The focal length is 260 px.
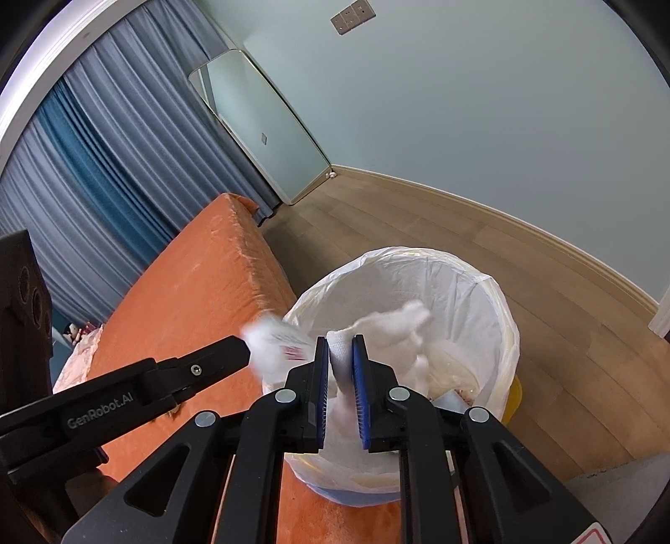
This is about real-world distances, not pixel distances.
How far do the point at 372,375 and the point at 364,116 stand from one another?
1.33 metres

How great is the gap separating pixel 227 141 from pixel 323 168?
830mm

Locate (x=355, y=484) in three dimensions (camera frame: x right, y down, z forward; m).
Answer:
(0.014, 0.144, 0.143)

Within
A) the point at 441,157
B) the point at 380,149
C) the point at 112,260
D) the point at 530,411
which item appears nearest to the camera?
the point at 530,411

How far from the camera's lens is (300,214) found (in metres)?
1.80

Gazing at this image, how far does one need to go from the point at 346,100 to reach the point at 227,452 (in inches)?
56.43

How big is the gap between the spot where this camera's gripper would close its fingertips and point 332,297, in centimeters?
19.3

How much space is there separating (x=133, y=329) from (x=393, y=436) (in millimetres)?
1104

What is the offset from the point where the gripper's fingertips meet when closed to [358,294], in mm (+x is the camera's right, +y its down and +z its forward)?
(27, -19, 202)

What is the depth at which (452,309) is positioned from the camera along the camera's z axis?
0.30 m

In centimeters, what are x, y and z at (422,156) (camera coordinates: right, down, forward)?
(37.9, -54.6, 100.5)

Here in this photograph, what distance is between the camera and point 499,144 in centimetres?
61.1

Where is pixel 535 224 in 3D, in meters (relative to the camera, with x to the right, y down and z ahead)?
(0.690, -0.197, 0.690)

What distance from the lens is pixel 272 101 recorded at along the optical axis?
1643mm

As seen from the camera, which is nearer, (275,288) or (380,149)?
(275,288)

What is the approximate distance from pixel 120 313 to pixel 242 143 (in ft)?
4.87

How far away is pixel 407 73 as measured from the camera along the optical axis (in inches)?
26.55

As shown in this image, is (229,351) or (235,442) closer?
(235,442)

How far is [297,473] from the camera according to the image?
6.83 inches

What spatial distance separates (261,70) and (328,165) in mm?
1025

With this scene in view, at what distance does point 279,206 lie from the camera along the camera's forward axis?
6.839ft

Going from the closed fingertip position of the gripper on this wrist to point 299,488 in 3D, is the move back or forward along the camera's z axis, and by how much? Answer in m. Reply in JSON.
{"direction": "forward", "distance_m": 0.064}

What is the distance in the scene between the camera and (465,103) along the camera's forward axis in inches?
23.41

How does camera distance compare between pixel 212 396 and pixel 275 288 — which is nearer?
pixel 212 396

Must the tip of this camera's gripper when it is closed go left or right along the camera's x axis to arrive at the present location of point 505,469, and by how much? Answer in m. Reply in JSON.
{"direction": "right", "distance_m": 0.047}

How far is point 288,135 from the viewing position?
181.9cm

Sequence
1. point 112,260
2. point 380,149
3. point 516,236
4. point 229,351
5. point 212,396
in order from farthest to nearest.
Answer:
point 112,260
point 380,149
point 516,236
point 212,396
point 229,351
